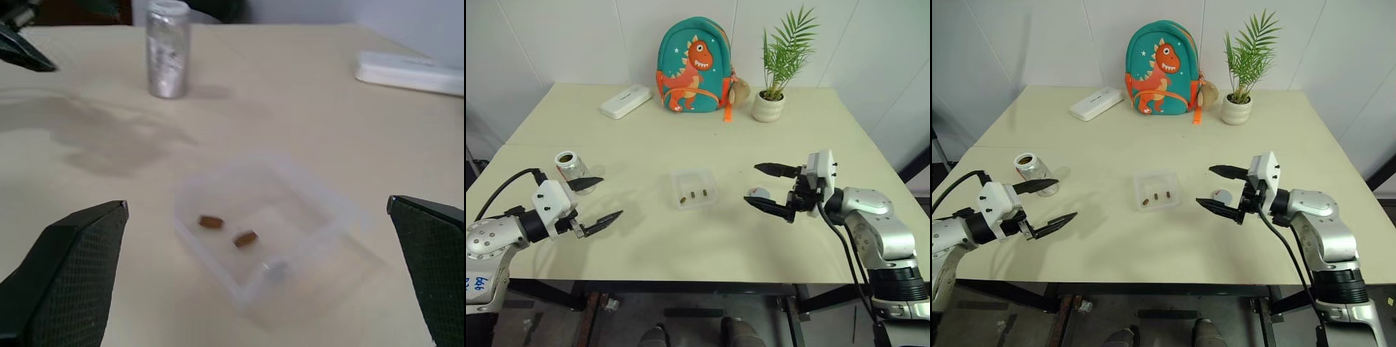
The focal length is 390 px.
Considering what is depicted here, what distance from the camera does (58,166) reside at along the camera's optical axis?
34.3cm

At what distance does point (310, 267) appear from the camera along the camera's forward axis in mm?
279

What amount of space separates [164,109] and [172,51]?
0.067 meters

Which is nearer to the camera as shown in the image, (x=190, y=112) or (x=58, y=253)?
(x=58, y=253)

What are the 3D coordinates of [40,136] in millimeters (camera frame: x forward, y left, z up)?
(380, 191, 37)

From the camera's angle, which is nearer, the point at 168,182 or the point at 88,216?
the point at 88,216

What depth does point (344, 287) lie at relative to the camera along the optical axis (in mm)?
266

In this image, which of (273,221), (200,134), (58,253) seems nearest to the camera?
(58,253)

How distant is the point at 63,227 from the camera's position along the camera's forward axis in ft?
0.248

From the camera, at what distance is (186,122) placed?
438mm

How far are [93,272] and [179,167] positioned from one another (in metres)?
0.289

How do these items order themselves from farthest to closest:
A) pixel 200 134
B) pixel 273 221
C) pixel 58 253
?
pixel 200 134
pixel 273 221
pixel 58 253

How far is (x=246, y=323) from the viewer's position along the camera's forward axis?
0.768ft

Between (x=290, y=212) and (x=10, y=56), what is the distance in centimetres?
26.1

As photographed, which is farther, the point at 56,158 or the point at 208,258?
the point at 56,158

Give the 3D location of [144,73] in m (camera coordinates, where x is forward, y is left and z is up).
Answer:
(0.538, 0.123, 0.141)

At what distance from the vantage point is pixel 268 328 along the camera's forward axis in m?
0.232

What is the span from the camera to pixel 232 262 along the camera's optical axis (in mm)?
273

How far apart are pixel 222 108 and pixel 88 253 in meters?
0.413

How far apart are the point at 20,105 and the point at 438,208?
0.447 meters

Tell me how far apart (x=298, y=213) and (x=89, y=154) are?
0.665 ft

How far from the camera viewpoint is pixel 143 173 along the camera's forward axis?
1.148 ft

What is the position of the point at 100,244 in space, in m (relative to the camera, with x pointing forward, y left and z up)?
(0.083, 0.029, -0.015)
